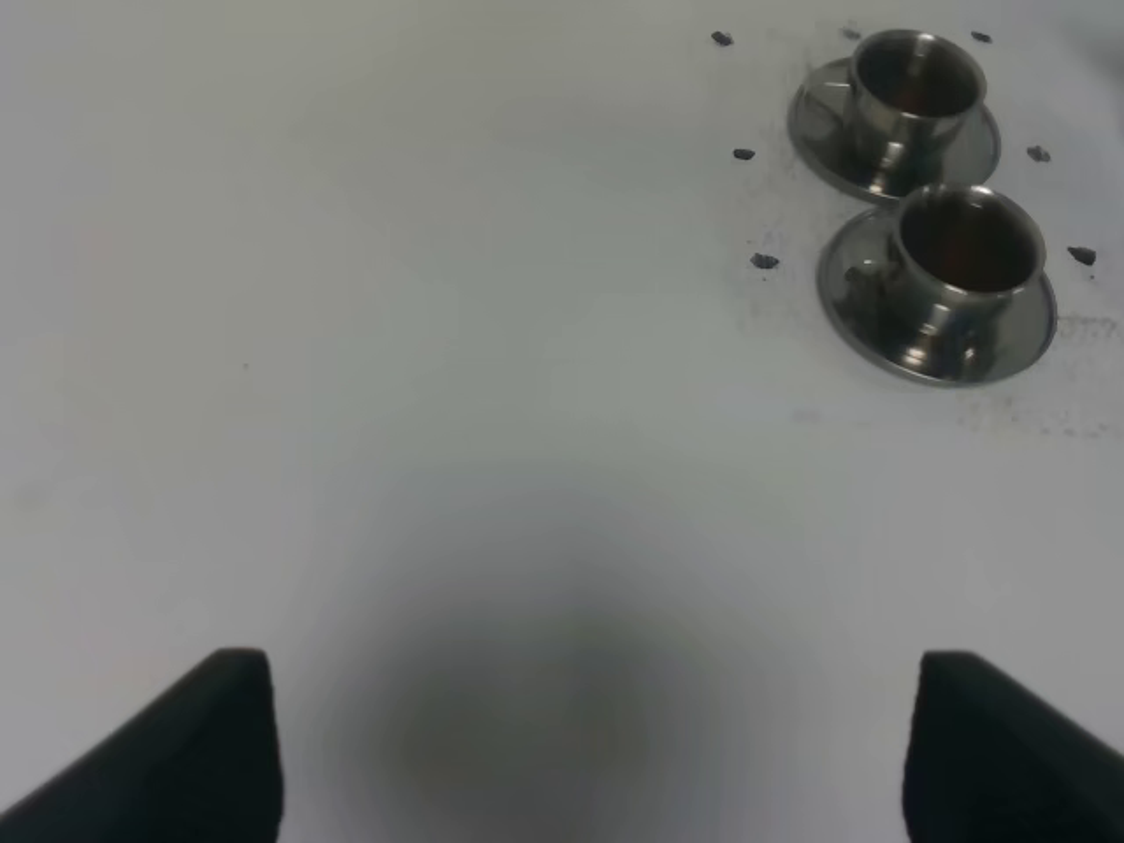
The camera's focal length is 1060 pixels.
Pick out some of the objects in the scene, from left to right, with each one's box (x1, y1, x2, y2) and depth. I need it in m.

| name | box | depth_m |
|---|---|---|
| metal saucer | [789, 58, 1001, 202] | 0.476 |
| metal saucer | [817, 209, 1057, 386] | 0.424 |
| metal cup | [845, 30, 987, 176] | 0.470 |
| metal cup | [883, 184, 1047, 344] | 0.410 |

